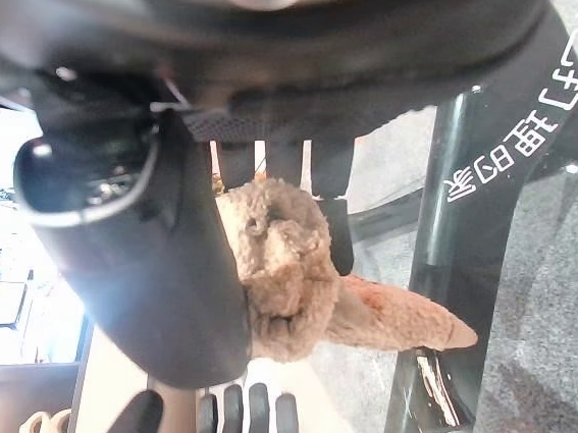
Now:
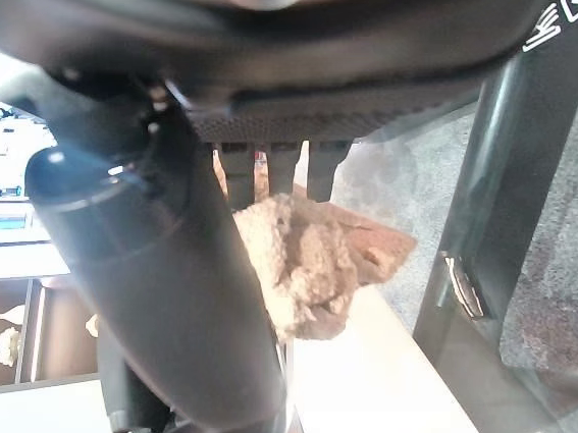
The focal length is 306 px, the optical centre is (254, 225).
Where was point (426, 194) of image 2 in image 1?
hidden
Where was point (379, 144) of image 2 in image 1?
hidden
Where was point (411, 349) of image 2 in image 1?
out of view
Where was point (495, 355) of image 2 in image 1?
out of view
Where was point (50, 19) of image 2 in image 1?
on the gripper
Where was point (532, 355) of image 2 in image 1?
out of view
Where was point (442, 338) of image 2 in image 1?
out of view
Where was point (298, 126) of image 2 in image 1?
on the gripper
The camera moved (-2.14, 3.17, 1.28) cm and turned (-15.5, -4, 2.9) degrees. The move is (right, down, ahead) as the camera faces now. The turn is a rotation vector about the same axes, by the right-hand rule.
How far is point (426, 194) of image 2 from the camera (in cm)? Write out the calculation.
In image 1: hidden, so can't triangulate
Estimated depth ≈ 73.6 cm
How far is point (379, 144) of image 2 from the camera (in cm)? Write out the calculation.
In image 1: hidden, so can't triangulate
Estimated depth ≈ 89.0 cm
